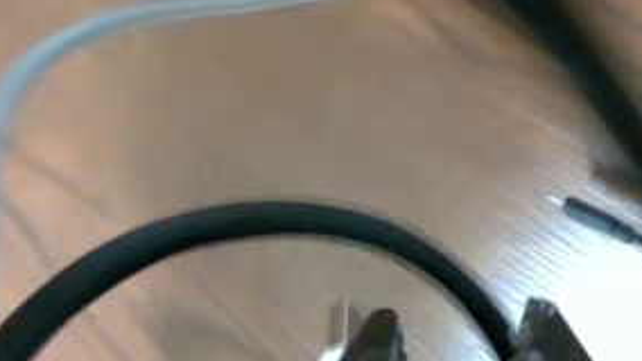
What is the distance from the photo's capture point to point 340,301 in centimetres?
35.5

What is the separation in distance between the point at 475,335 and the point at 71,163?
11.36 inches

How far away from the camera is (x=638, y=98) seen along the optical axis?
25.4 cm

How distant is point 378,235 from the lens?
1.106 feet

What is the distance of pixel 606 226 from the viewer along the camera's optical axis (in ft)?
0.88

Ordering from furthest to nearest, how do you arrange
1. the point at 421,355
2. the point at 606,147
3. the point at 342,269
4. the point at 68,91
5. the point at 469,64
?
the point at 68,91 > the point at 342,269 > the point at 421,355 > the point at 469,64 > the point at 606,147

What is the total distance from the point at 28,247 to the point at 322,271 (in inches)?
9.70

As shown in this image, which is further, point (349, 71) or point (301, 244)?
point (301, 244)

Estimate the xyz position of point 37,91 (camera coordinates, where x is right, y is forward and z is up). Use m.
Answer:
(-0.177, 0.503, 0.059)

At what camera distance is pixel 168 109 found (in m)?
0.42

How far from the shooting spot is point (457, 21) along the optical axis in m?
0.30

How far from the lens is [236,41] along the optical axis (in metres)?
0.39

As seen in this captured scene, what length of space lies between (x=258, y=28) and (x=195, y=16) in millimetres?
47

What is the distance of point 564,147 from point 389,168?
84mm

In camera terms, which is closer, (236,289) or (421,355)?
(421,355)

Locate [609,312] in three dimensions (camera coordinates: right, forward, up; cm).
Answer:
(10.9, 27.0, -5.1)

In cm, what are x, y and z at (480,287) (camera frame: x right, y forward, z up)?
(6.7, 30.6, -4.5)

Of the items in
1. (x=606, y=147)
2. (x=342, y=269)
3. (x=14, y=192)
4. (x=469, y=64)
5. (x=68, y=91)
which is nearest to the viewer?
(x=606, y=147)

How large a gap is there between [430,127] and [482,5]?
0.06m

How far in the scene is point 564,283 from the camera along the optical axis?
0.28m

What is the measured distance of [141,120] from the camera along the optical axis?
439 millimetres
